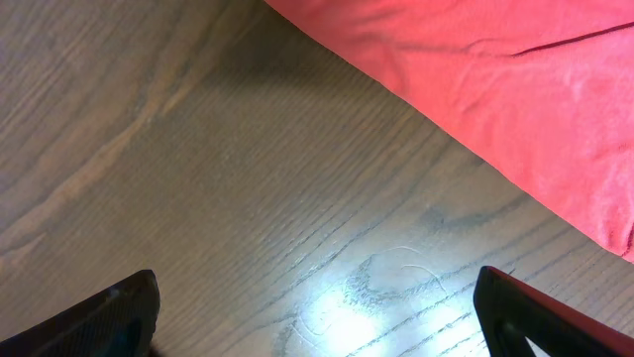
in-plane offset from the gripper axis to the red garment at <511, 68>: right 13 cm / up 5 cm
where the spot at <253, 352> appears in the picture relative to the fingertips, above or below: below
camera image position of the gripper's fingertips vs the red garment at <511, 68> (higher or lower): lower
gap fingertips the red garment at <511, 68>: 20 cm
